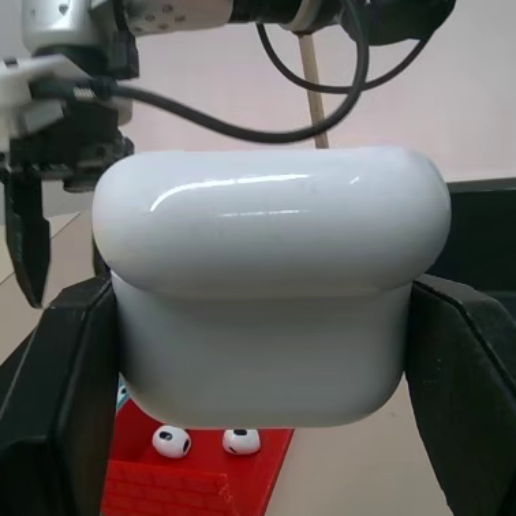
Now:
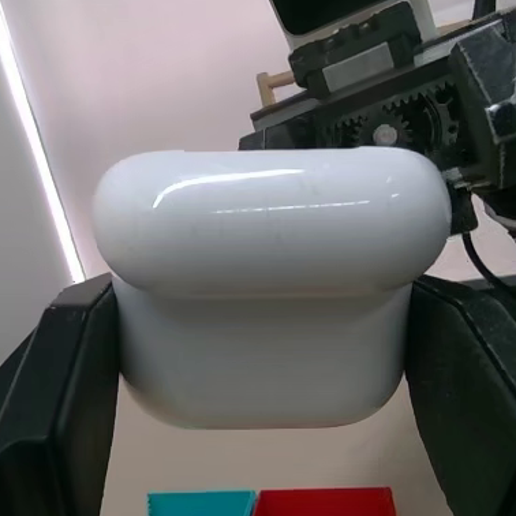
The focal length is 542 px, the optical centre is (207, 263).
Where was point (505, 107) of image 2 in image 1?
moved
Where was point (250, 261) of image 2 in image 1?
moved
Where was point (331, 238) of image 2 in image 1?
moved
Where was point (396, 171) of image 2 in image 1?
on the gripper
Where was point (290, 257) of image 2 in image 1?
moved
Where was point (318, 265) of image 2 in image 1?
moved
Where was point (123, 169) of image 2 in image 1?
on the gripper
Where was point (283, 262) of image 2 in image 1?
moved
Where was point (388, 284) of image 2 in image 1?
on the gripper
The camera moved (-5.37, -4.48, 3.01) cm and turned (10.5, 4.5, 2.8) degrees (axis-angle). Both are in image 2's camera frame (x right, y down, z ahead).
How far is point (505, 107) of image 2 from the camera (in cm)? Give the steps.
Same point in image 1: it moved, so can't triangulate
Depth ≈ 10.5 cm
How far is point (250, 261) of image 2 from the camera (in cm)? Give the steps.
Same point in image 1: it moved, so can't triangulate
Depth ≈ 7.4 cm
